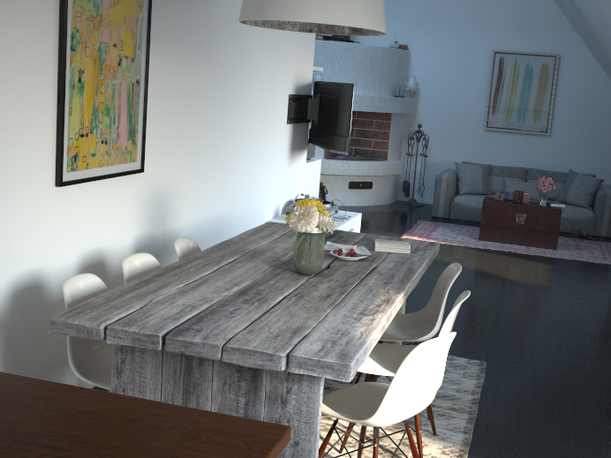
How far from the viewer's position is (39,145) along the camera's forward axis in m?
3.55

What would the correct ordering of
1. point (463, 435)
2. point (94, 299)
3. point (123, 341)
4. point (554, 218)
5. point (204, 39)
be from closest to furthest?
point (123, 341) < point (94, 299) < point (463, 435) < point (204, 39) < point (554, 218)

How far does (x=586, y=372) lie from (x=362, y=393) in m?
2.29

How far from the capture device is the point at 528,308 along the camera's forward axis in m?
6.45

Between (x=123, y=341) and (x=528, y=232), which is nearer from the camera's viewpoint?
(x=123, y=341)

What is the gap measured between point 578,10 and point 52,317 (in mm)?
8080

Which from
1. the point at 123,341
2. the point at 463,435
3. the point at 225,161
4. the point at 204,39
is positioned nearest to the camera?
the point at 123,341

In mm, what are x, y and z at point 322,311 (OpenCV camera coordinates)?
(71, 335, 3203)

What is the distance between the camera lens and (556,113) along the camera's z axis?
1137 cm

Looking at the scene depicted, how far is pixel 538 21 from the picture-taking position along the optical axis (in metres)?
11.2

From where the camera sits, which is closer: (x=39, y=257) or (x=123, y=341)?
(x=123, y=341)

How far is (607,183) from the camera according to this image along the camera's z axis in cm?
1131

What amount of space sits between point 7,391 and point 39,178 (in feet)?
6.11

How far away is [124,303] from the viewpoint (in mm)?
3126

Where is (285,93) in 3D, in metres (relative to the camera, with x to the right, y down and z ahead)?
(-0.17, -1.18, 6.79)

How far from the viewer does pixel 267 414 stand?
116 inches

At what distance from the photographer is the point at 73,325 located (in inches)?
113

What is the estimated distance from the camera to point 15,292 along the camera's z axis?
11.6 ft

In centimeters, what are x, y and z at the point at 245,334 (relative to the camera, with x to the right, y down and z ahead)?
(-21, 38, 284)

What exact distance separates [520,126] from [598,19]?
11.2 feet

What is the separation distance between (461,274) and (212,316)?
4.83 metres

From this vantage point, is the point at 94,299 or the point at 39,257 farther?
the point at 39,257

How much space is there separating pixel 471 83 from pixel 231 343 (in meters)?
9.68
